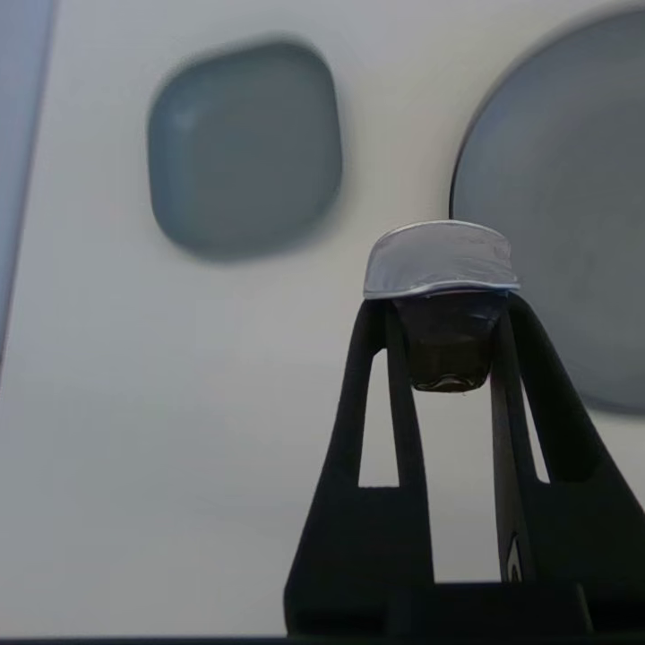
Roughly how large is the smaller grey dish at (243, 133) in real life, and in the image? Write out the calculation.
Real size ~ 13.0 cm
Edges: (230, 52), (257, 253)
Apparent size = sqrt((257 - 230)**2 + (253 - 52)**2) = 203 px
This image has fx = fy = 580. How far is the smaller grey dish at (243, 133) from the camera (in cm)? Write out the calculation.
Depth = focal length * real size / apparent size = 580 * 13.0 / 203 = 37.1 cm
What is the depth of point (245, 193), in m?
0.38
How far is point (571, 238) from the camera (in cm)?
32.5
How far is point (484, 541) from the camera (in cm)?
32.7
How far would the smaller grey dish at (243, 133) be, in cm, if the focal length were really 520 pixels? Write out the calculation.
Depth = focal length * real size / apparent size = 520 * 13.0 / 203 = 33.3 cm
